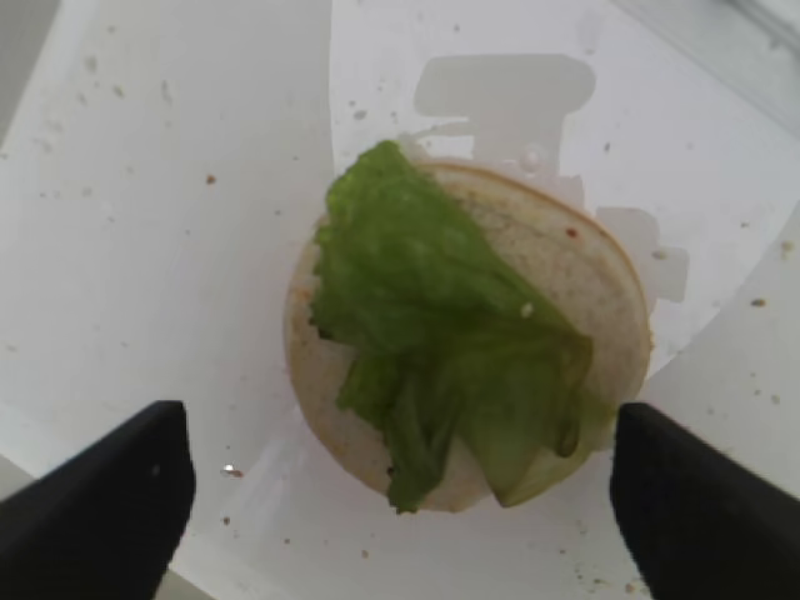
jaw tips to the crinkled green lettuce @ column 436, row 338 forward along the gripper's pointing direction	2.2 cm
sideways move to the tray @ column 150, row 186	left 6.6 cm
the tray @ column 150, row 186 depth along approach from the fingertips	6.2 cm
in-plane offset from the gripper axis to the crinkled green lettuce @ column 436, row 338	right 0.8 cm, then up 1.3 cm
